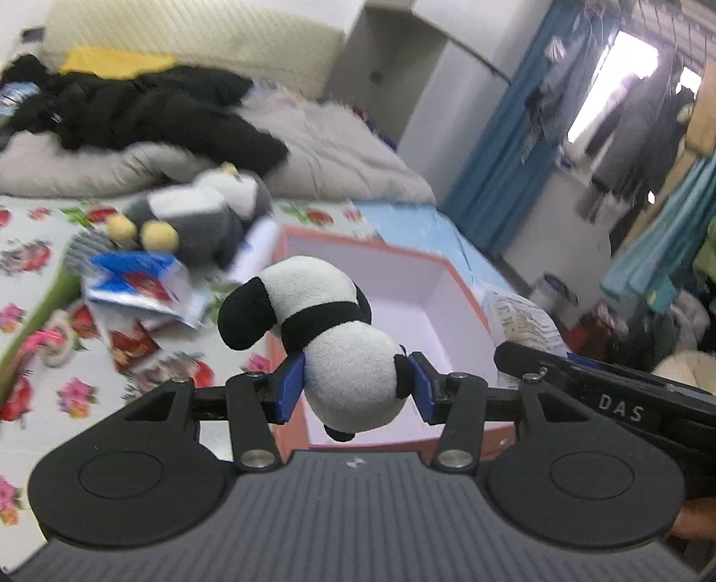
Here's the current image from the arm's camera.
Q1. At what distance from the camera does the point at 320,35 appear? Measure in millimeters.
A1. approx. 1617 mm

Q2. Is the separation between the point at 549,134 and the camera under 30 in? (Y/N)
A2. N

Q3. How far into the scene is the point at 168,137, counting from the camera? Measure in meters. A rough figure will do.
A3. approx. 0.58 m

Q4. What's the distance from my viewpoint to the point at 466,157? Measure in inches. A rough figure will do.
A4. approx. 93 in

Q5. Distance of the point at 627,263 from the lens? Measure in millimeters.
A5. approx. 964 mm

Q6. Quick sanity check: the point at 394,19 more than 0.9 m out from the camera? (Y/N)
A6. Y

